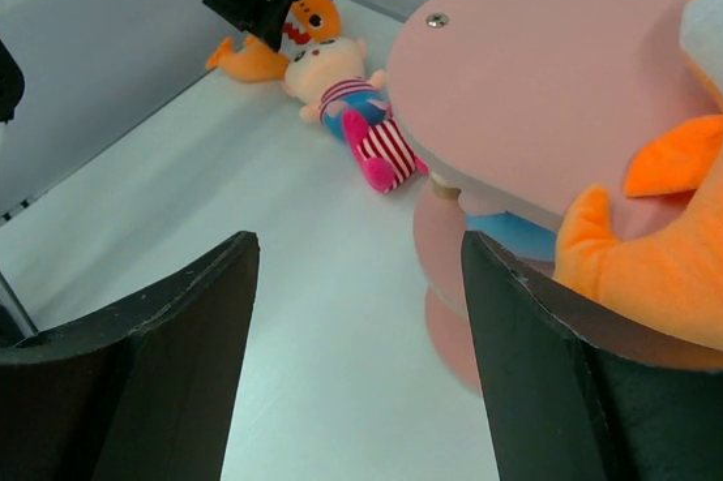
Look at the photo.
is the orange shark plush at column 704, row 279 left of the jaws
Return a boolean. False
